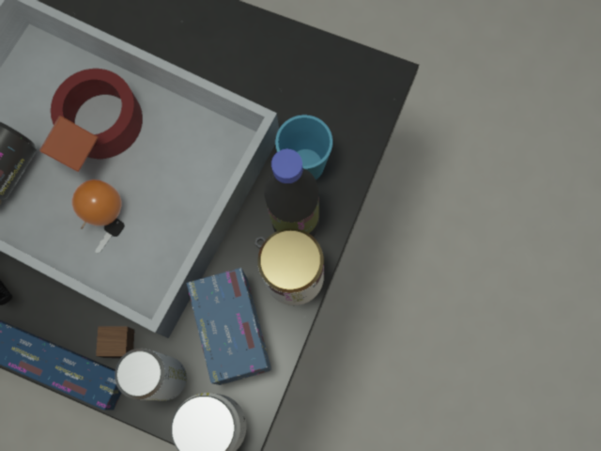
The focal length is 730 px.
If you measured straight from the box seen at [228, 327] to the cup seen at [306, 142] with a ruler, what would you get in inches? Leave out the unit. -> 10.3
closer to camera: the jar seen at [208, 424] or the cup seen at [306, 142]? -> jar
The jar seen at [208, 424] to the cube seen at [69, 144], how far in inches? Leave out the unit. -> 14.4
